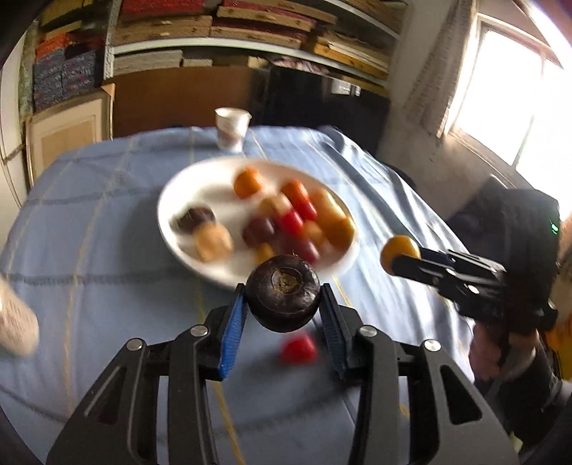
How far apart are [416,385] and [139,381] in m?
0.096

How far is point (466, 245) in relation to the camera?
0.892 m

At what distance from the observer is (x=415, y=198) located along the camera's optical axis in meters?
0.454

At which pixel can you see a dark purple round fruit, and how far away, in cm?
(283, 292), 11.0 cm

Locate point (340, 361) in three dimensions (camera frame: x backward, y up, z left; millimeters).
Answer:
(-69, -46, -21)

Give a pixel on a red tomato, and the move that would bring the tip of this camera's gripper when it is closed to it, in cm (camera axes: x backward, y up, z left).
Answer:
(299, 349), offset (-3.5, -5.9, -1.4)

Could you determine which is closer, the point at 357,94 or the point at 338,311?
the point at 338,311

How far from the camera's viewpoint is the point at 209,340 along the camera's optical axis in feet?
0.246

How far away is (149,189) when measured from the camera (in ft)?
0.997

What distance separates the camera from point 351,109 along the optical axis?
126.3 cm

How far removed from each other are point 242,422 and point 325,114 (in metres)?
1.469

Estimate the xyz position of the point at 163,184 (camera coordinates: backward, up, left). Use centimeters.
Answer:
(-32.0, 8.6, 19.7)

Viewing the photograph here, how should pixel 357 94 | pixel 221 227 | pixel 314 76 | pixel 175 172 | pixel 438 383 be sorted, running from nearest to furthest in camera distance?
pixel 438 383
pixel 221 227
pixel 175 172
pixel 314 76
pixel 357 94

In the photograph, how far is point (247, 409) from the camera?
13.9cm

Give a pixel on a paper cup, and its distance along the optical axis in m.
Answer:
(231,129), 0.409 m

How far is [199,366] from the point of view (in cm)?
6.3

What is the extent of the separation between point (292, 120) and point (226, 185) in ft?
3.479

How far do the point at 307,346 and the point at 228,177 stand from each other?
0.277m

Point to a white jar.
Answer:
[14, 322]

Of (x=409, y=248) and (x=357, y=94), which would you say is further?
(x=357, y=94)

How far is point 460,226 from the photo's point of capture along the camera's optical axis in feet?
3.117
